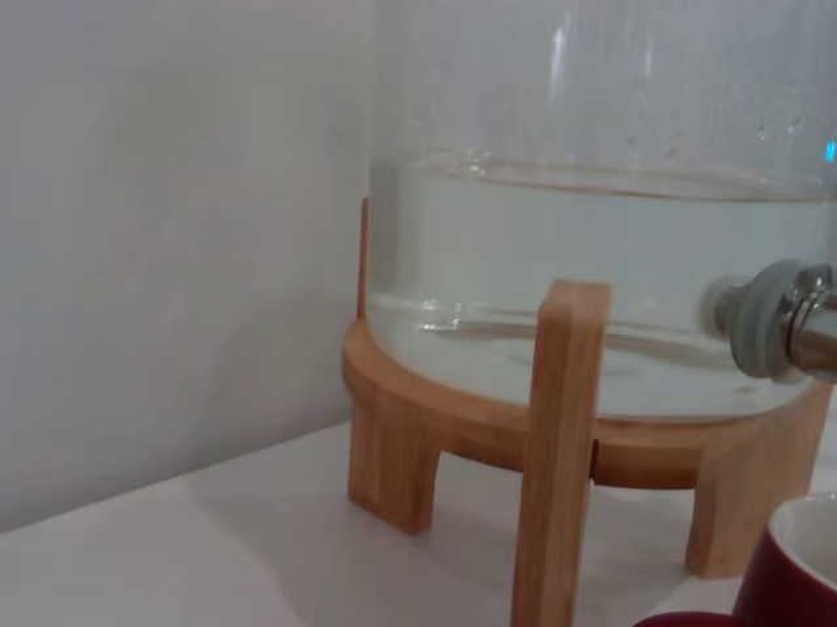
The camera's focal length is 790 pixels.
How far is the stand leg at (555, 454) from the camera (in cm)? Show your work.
True size: about 1.6 cm
Opposite edges: (526, 451), (590, 458)
Size in the image = sqrt((590 - 526)^2 + (458 - 451)^2) = 64 px
Distance = focal length * true size / size in the image = 790 * 1.6 / 64 = 19.8 cm
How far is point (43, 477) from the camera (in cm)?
35.4
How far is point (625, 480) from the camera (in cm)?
20.6
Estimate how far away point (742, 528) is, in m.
0.33
